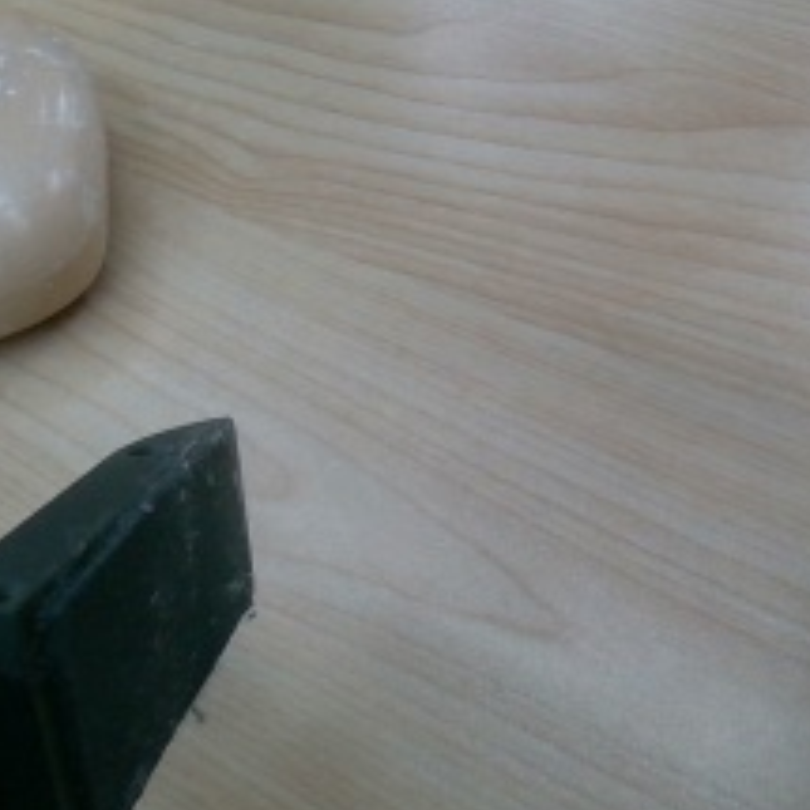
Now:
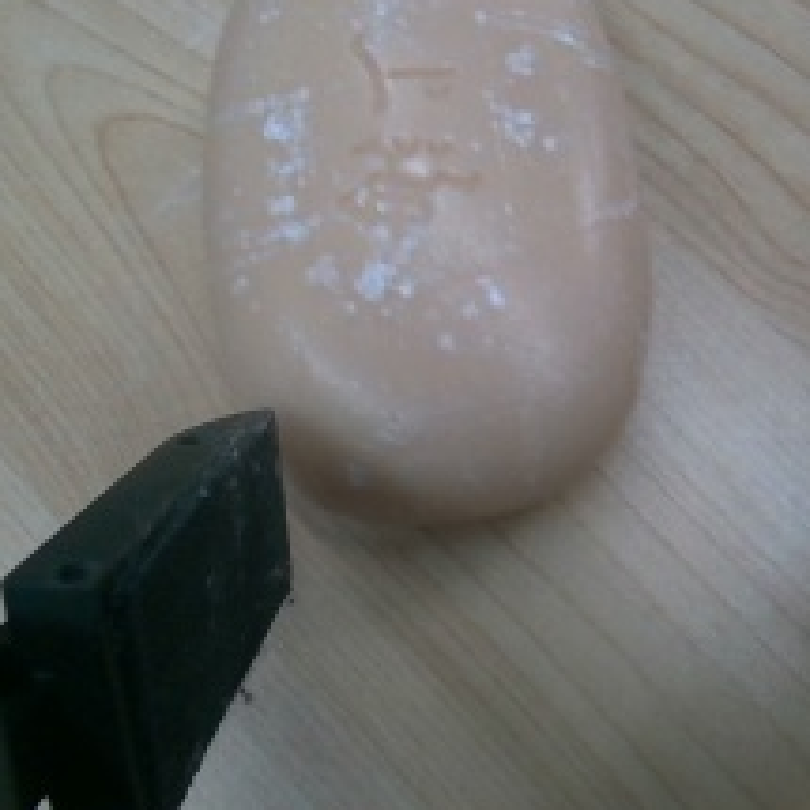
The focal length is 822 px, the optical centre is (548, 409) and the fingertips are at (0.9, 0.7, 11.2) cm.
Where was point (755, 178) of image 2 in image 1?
[223, 145]
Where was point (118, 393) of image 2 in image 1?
out of view
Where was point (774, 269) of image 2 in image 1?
[234, 186]
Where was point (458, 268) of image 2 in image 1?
out of view
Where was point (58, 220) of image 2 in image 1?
out of view
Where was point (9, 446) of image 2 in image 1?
out of view
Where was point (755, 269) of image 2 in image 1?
[221, 189]
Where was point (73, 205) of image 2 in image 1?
out of view
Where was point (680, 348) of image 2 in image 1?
[162, 235]
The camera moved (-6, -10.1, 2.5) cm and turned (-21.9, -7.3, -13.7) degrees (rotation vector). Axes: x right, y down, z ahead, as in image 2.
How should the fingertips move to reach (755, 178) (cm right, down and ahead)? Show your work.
In image 1: (223, 145)
Lens distortion: small
Corrected for the turn = (223, 145) rotated by (21.9, 7.3, 13.7) degrees = (402, -329)
Shift in y = -329 - 178 = -507 px
Pixels from centre = -329 - 409 = -738 px
Depth = (focal length × move down - pixels from centre × move ahead) / shift = (822 × (-10.1) - (-738) × 2.5) / (-507) = (-8302.2 - (-1845)) / (-507) = -6457.2 / (-507) = 12.7 cm
Right of the camera = (x - centre x) × depth / focal length = (755 - 548) × 12.7 / 822 = 3.2 cm
Down from the camera = (y - centre y) × depth / focal length = (178 - 409) × 12.7 / 822 = -3.6 cm
From the fingertips = (right, down, depth) - fingertips = (3.2, -3.6, 12.7) - (0.9, 0.7, 11.2) = (2.3, -4.3, 1.5) cm
Is that point where the fingertips would close? no
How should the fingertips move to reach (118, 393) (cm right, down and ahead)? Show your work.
In image 1: out of view, so can't triangulate
Depth ≈ 12.2 cm
Right of the camera = (x - centre x) × depth / focal length = (118 - 548) × 12.2 / 822 = -6.4 cm
Down from the camera = (y - centre y) × depth / focal length = (393 - 409) × 12.2 / 822 = -0.2 cm
From the fingertips = (right, down, depth) - fingertips = (-6.4, -0.2, 12.2) - (0.9, 0.7, 11.2) = (-7.3, -0.9, 1.0) cm
Is that point where the fingertips would close? no
